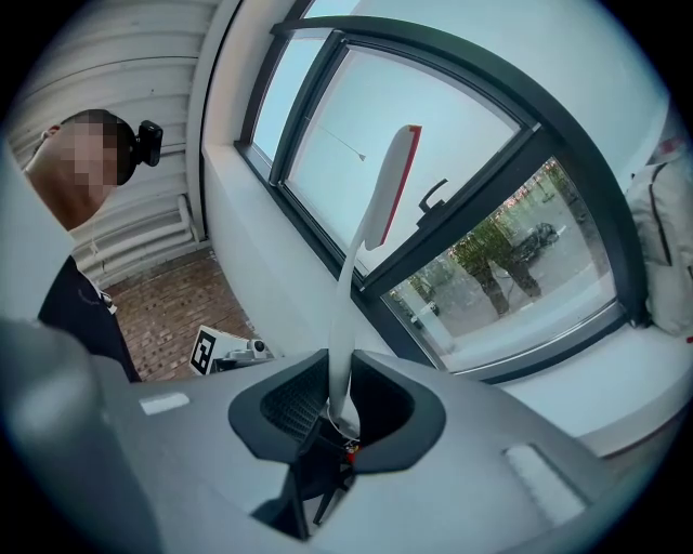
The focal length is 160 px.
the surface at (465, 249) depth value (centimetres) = 50.2
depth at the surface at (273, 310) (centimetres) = 75.8
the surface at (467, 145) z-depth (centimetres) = 34.2
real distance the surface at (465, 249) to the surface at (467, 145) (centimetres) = 34.0
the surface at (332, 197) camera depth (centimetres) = 73.1
